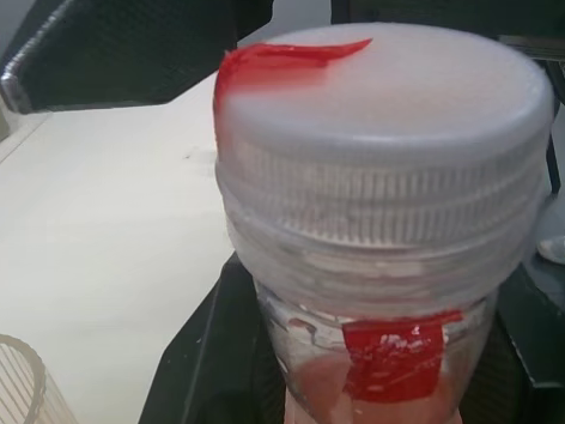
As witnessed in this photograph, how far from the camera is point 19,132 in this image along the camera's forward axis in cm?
52.9

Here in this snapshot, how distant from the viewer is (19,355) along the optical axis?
15.6 centimetres

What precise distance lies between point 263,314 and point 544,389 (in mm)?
35

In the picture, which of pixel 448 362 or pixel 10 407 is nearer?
pixel 448 362

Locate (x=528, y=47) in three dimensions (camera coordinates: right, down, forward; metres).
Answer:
(0.046, -0.031, 0.083)

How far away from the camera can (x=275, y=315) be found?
6.1 centimetres

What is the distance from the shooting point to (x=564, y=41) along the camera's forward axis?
0.079m

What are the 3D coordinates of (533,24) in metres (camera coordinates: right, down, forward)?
(0.046, -0.034, 0.081)

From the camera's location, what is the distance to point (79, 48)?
6.2 centimetres

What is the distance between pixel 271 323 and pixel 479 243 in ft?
0.093

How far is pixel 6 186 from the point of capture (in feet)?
1.423

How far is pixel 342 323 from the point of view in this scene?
54 millimetres

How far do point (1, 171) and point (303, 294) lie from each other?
0.483m

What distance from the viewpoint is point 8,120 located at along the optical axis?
55.6 cm

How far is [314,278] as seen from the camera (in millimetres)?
53

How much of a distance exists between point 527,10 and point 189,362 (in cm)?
8.1

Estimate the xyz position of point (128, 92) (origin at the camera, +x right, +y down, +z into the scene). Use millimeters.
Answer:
(-23, -18, 71)

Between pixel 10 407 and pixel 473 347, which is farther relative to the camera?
pixel 10 407

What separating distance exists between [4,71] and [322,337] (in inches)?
1.93
